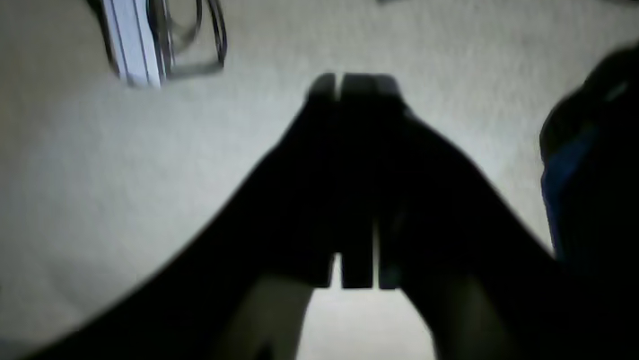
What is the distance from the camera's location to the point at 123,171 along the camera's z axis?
0.989 metres

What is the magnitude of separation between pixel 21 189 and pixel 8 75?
11.37 inches

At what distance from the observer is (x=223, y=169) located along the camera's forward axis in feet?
3.096

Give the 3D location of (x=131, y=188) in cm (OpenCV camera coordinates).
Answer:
(-36.9, 1.5, 102.2)

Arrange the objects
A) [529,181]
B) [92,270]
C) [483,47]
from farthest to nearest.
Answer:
[92,270]
[529,181]
[483,47]

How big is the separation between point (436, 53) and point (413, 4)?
0.086m

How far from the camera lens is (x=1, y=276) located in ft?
4.304

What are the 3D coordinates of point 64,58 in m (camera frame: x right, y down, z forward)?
(-0.413, -0.199, 0.829)

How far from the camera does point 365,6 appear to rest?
67.9 centimetres

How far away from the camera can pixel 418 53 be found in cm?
71.5

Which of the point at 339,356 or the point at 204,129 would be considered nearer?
the point at 204,129

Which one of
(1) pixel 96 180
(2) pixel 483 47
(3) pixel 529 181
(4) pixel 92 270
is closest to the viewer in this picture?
(2) pixel 483 47

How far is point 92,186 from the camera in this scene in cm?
103.5

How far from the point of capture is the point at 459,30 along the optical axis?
680 millimetres

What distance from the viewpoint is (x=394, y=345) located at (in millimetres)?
1208

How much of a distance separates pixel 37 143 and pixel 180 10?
1.450ft

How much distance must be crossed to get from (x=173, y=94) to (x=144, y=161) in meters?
0.181

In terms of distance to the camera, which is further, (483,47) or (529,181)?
(529,181)

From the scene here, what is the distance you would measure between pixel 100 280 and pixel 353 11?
94.7 cm

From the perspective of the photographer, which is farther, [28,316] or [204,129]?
[28,316]

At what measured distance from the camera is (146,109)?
2.872 ft

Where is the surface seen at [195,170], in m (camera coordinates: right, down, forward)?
(-0.231, -0.021, 0.959)

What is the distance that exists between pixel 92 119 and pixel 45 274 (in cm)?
55.8
